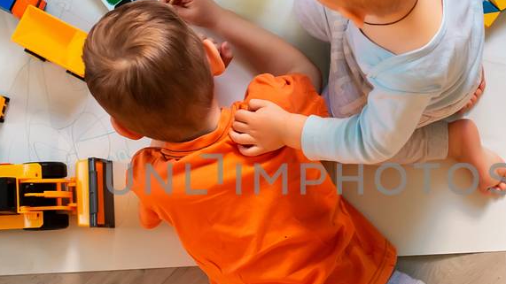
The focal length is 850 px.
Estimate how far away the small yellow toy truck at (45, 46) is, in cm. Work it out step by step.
Opposite edges: (13, 33), (84, 69)
Real span ≈ 10.1 cm
Span in pixels = sqrt((84 - 13)^2 + (69 - 33)^2) = 80 px
Depth = focal length * real span / span in pixels = 850 * 10.1 / 80 = 107.3 cm
